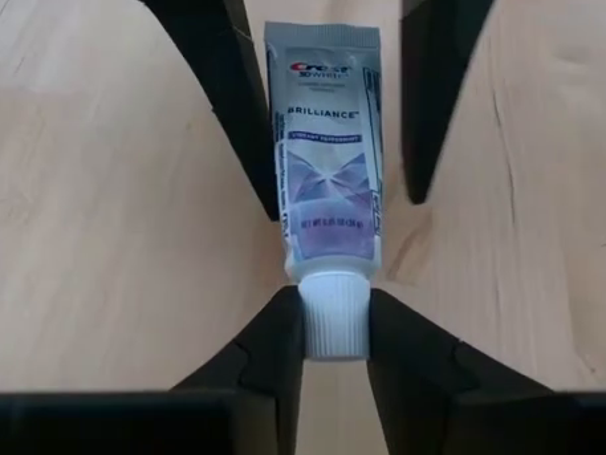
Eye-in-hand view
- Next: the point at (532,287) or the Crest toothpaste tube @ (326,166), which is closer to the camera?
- That would be the Crest toothpaste tube @ (326,166).
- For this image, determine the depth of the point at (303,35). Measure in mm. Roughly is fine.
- 122 mm or so.
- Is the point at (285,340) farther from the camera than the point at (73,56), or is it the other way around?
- The point at (73,56) is the more distant one.
